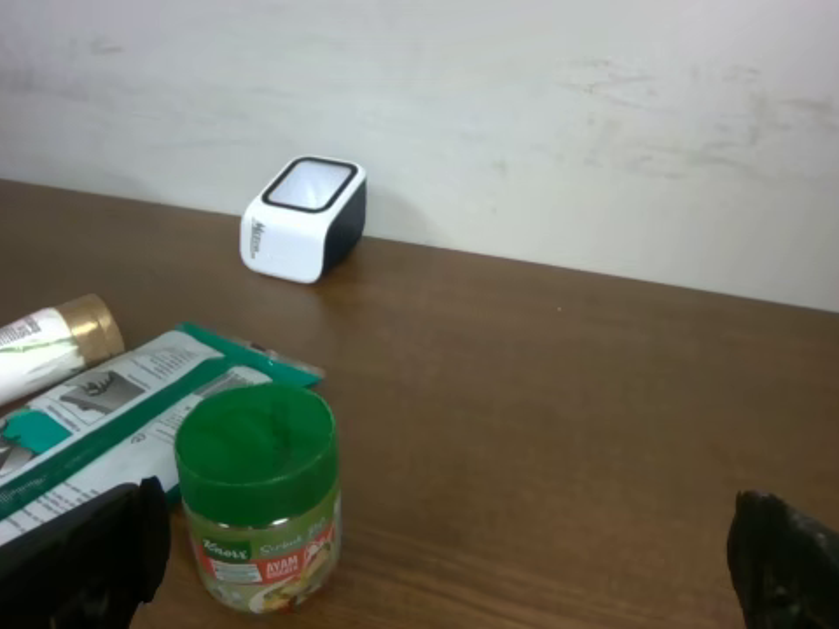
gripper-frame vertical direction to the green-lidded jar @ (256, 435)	down
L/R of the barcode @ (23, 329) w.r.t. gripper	left
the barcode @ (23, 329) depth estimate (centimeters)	36.0
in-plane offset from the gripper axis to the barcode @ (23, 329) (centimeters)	left 26.5, then down 8.8
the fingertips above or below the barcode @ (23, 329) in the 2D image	below
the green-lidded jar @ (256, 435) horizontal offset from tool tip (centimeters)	left 7.5
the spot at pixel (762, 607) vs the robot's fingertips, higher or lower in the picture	lower
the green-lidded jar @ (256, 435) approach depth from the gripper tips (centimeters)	12.0
